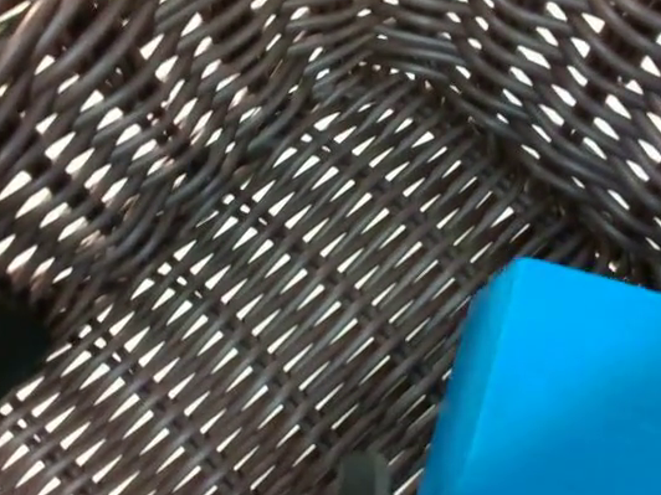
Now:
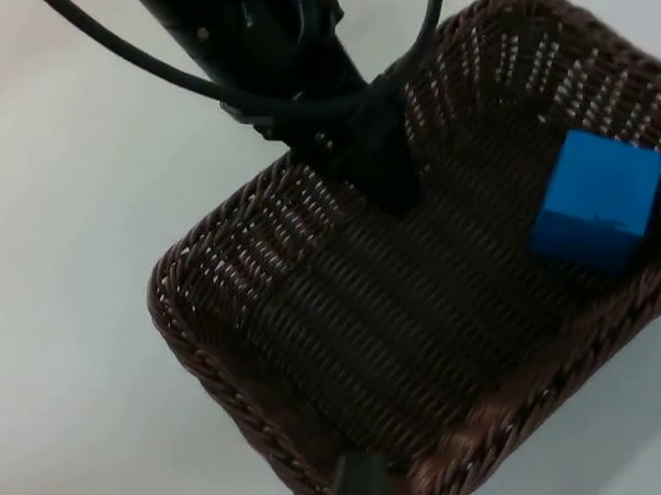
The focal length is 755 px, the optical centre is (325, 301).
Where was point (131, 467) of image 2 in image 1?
out of view
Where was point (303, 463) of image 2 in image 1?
out of view
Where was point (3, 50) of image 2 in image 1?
out of view
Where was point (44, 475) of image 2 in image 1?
out of view
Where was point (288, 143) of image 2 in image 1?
moved
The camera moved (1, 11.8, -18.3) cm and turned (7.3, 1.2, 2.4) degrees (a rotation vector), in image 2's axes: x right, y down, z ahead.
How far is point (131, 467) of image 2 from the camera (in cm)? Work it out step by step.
In image 1: out of view, so can't triangulate
Depth ≈ 43.8 cm
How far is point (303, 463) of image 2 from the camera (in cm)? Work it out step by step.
In image 1: out of view, so can't triangulate
Depth ≈ 35.5 cm
